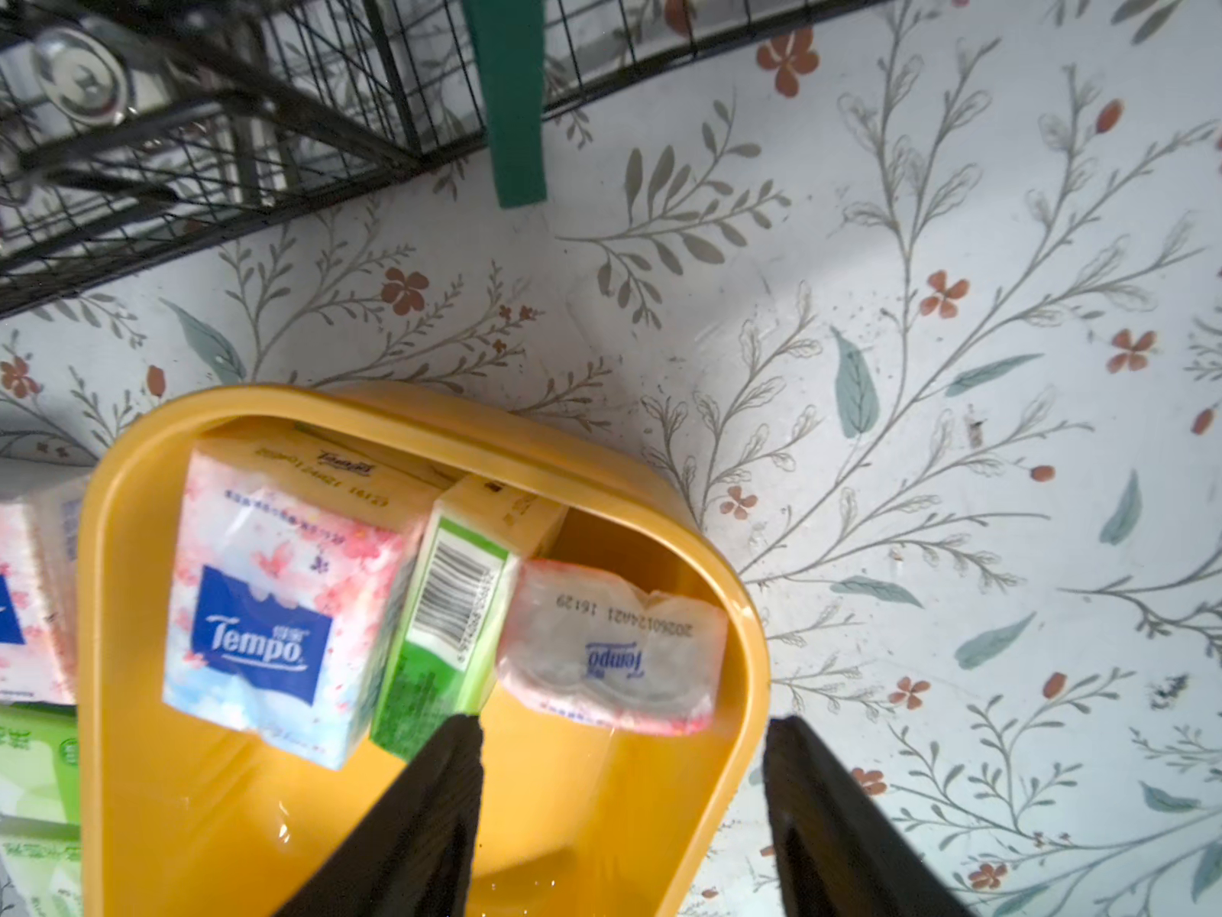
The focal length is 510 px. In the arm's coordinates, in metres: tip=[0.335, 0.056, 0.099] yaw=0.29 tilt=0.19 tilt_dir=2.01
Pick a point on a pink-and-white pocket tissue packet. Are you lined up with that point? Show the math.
Pink-and-white pocket tissue packet: at (23, 542)
Spot straight below the gripper: (637, 635)
Offset right in the picture ≈ -0.200 m
Offset up in the picture ≈ 0.001 m
Picture right, in the arm's axes = (cos(yaw), sin(yaw)) = (cos(0.29), sin(0.29)) = (0.958, 0.286)
Picture up, in the arm's axes = (-sin(yaw), cos(yaw)) = (-0.286, 0.958)
Move = offset right · picture right + offset up · picture up = -0.200 · (0.958, 0.286) + 0.001 · (-0.286, 0.958) = (-0.192, -0.056) m
New position = tip + move = (0.335, 0.056) + (-0.192, -0.056) = (0.143, 0.000) m
Length of the move = √((-0.192)² + (-0.056)²) = 0.200 m
Lined up (within 0.02 m)? 0.200 ≥ 0.02, so no
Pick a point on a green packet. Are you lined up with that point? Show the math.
Green packet: at (492, 523)
Spot straight below the gripper: (637, 635)
Offset right in the picture ≈ -0.037 m
Offset up in the picture ≈ 0.022 m
Picture right, in the arm's axes = (cos(yaw), sin(yaw)) = (cos(0.29), sin(0.29)) = (0.958, 0.286)
Picture up, in the arm's axes = (-sin(yaw), cos(yaw)) = (-0.286, 0.958)
Move = offset right · picture right + offset up · picture up = -0.037 · (0.958, 0.286) + 0.022 · (-0.286, 0.958) = (-0.042, 0.010) m
New position = tip + move = (0.335, 0.056) + (-0.042, 0.010) = (0.293, 0.066) m
Length of the move = √((-0.042)² + 0.010²) = 0.043 m
Lined up (within 0.02 m)? 0.043 ≥ 0.02, so no
